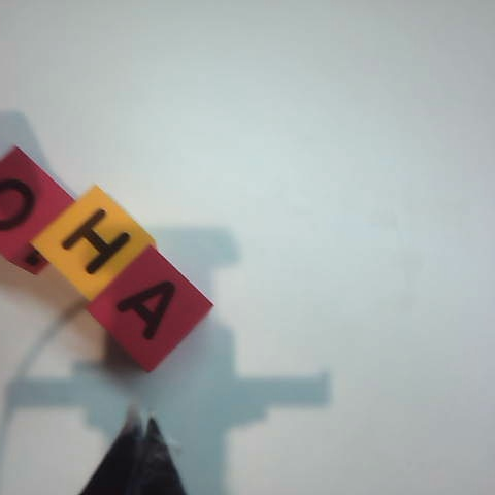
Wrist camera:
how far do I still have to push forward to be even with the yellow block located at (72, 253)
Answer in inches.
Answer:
6.3 in.
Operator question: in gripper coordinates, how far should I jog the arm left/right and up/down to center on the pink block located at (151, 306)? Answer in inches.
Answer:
0.5 in to the left, then 3.2 in down.
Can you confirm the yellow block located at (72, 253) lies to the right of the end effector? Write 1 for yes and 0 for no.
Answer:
0
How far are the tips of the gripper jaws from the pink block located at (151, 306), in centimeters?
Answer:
16.2 cm.
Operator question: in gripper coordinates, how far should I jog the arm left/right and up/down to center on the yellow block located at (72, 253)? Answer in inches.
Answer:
2.3 in to the left, then 2.4 in down.
